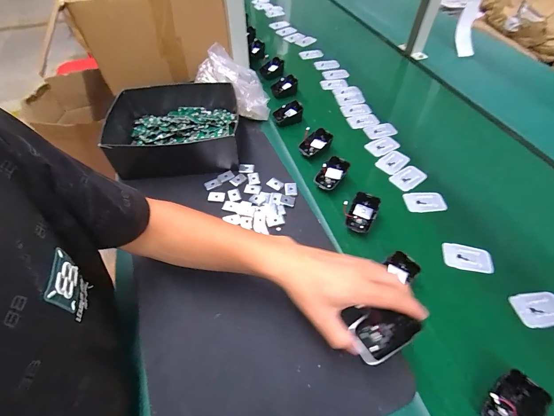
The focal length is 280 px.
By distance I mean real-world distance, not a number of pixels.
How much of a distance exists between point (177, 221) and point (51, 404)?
202 mm

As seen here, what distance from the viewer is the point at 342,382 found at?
34.0 centimetres

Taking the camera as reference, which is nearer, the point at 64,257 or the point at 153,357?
the point at 64,257

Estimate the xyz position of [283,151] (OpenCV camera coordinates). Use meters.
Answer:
(0.015, -0.120, 0.603)

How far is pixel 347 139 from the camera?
2.114 feet

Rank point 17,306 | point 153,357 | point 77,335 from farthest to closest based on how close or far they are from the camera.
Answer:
point 153,357, point 77,335, point 17,306

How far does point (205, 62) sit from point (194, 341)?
596 mm

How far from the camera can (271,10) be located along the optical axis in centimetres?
113.8

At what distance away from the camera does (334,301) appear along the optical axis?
294mm

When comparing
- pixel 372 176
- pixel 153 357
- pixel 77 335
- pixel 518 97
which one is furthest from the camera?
pixel 518 97

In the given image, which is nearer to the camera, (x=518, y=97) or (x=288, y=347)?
(x=288, y=347)

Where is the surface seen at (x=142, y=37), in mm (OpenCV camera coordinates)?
(-317, -401, 668)

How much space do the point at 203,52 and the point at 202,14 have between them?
0.095 m

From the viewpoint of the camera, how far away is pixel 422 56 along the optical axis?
2.835ft

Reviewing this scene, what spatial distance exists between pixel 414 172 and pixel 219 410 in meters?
0.516

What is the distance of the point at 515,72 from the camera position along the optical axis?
81.1 centimetres

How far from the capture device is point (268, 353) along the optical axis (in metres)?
0.361

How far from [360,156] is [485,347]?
15.29 inches

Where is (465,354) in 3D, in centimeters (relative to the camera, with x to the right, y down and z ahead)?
(24.9, 19.4, 37.5)

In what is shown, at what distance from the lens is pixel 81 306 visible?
0.234 m

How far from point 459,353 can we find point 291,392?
23.0 cm

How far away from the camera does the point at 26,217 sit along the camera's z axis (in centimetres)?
20.9

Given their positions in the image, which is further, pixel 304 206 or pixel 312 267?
pixel 304 206
